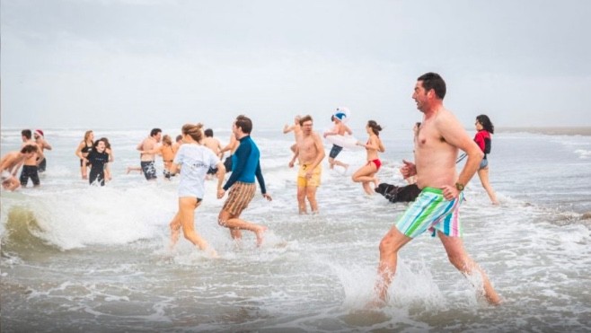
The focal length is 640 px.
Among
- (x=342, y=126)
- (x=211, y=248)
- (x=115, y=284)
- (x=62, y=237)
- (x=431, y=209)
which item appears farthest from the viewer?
(x=342, y=126)

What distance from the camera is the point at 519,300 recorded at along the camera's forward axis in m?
5.34

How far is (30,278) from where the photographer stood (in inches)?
250

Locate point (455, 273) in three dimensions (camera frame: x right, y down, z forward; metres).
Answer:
(1.61, 1.07, 6.38)

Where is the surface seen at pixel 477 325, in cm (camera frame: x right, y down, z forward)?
(133, 116, 464)

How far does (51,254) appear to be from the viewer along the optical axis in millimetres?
7875

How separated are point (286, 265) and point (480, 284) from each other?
2.53 metres

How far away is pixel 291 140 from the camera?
5875 centimetres

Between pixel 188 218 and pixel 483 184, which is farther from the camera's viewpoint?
pixel 483 184

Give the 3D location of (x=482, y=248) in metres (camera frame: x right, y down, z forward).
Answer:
(2.30, 1.00, 7.81)

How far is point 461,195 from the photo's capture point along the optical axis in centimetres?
470

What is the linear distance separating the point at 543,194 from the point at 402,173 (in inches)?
390

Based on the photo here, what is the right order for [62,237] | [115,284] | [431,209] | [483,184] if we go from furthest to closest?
[483,184], [62,237], [115,284], [431,209]

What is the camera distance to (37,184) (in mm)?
16219

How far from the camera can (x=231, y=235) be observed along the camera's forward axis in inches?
340

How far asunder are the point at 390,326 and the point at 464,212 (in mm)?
7046

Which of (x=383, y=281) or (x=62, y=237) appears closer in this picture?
(x=383, y=281)

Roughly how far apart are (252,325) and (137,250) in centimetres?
375

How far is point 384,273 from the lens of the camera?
4.77 m

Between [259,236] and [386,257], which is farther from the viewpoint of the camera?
[259,236]

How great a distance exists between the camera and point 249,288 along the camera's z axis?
589 cm

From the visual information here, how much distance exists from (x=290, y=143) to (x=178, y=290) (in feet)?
146

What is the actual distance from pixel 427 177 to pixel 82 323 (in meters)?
2.83
